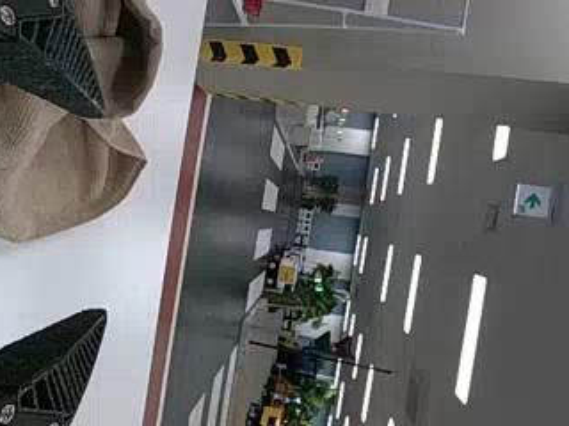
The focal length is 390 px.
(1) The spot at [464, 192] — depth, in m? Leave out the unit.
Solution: 4.935
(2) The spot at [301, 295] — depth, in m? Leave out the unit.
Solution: 9.839
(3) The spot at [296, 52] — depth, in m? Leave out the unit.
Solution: 2.170
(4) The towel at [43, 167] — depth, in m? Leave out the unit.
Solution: 0.309
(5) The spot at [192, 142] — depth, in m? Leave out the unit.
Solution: 2.953
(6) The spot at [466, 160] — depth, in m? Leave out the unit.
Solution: 5.073
